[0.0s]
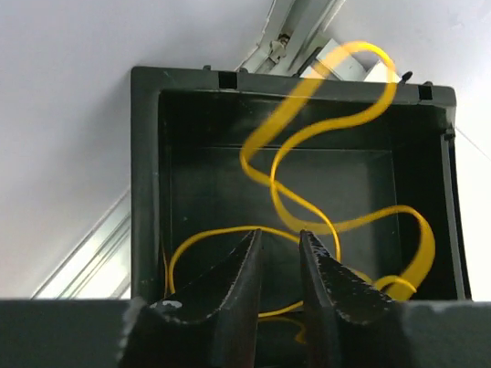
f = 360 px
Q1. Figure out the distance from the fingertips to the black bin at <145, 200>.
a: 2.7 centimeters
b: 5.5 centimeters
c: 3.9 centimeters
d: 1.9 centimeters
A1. b

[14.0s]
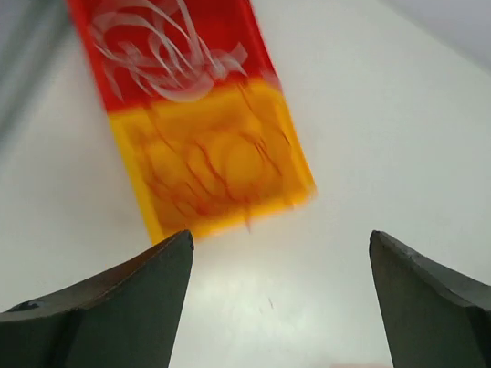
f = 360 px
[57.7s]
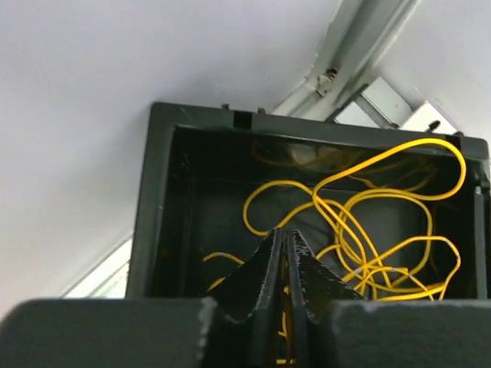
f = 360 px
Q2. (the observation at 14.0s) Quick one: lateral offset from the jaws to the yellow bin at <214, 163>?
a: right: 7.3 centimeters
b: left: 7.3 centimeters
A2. b

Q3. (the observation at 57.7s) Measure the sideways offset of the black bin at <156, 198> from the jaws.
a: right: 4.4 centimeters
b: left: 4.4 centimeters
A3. b

